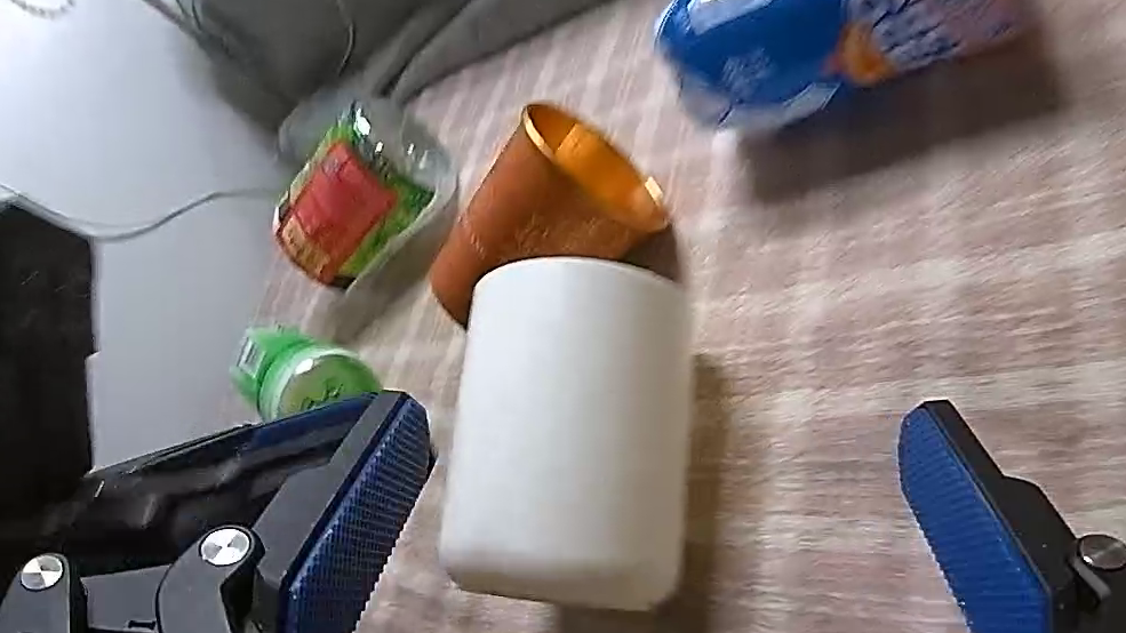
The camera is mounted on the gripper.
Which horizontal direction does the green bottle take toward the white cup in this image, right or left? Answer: right
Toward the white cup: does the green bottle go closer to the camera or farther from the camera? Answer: closer
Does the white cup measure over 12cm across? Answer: no
